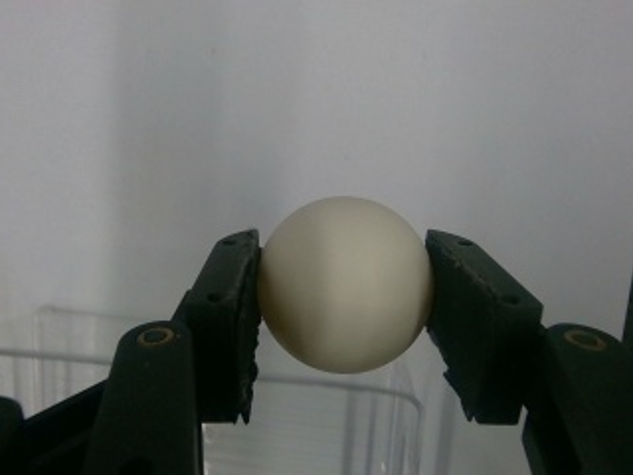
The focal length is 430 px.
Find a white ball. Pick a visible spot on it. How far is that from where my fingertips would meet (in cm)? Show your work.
Where the fingertips would meet: pixel (341, 266), depth ≈ 11.4 cm
White ball: pixel (343, 270), depth ≈ 7.7 cm
Forward = object depth − fingertip depth = 7.7 − 11.4 = -3.7 cm
Right of the fingertips ≈ -0.3 cm
Down from the fingertips ≈ -0.2 cm
Distance = √(forward² + right² + down²) = √((-3.7)² + (-0.3)² + (-0.2)²) = 3.7 cm
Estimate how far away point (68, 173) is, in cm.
28.8
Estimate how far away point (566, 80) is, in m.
0.243
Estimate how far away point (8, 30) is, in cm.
27.9
